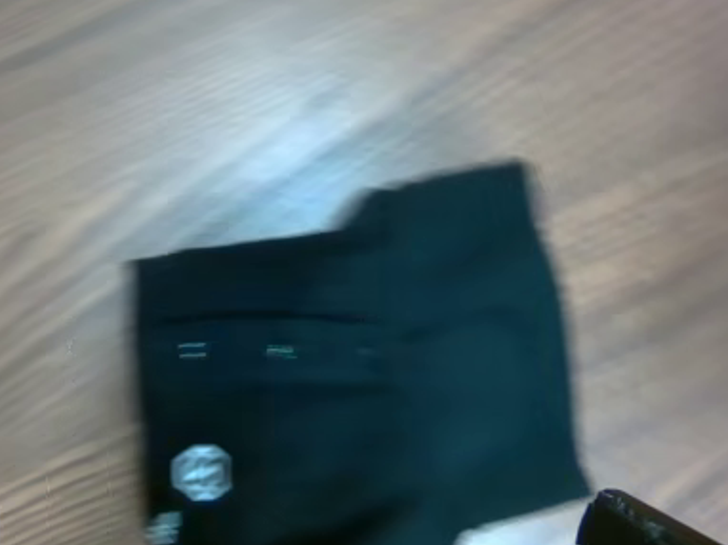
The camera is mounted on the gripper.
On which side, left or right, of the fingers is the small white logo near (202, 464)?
Left.

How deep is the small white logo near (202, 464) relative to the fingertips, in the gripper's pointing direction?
180 millimeters.

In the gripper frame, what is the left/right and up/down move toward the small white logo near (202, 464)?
46 millimeters to the left, 150 millimeters down.

